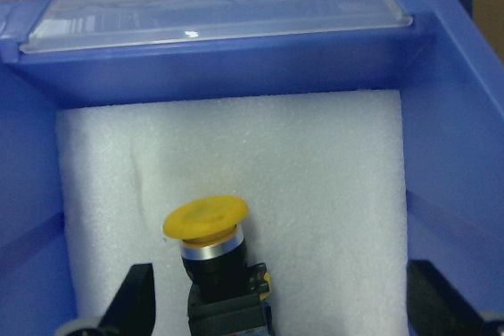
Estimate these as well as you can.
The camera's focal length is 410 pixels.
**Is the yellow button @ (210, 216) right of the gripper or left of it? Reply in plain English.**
To reach the yellow button @ (210, 216), the hand has to go left.

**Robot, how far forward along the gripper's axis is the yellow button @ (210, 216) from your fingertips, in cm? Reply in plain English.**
The approach-axis offset between the TCP and the yellow button @ (210, 216) is 2.3 centimeters.

